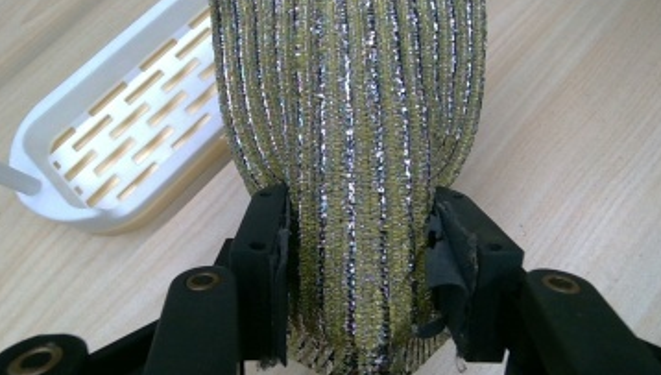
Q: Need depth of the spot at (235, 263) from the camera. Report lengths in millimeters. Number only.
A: 73
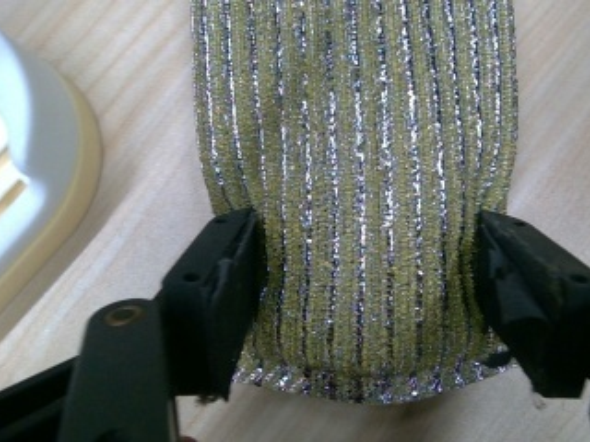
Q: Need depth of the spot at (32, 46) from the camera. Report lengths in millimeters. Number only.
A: 126
